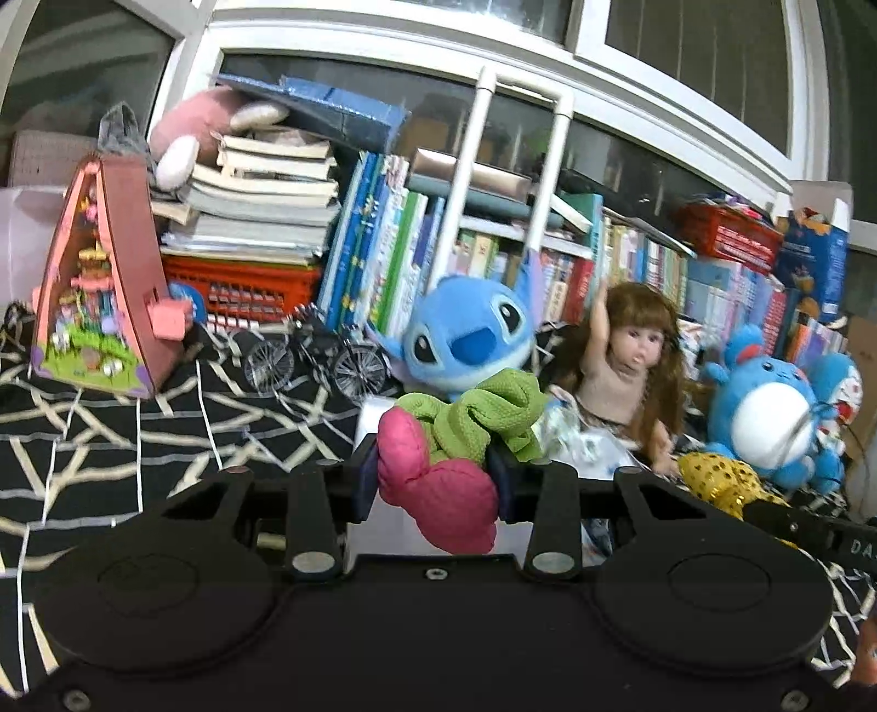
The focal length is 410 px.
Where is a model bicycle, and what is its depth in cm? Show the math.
Location: (345, 367)
Opposite edges: (255, 346), (385, 359)
Size in pixels = √((385 - 255)² + (359 - 346)²) = 131 px
Actual size ≈ 15.8 cm
Distance from the camera = focal length × actual size / size in pixels = 410 × 15.8 / 131 = 49.5 cm
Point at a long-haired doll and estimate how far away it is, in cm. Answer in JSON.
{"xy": [619, 364], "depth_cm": 49.1}
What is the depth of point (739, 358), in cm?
52.6
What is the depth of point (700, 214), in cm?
64.3
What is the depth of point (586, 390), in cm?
52.0
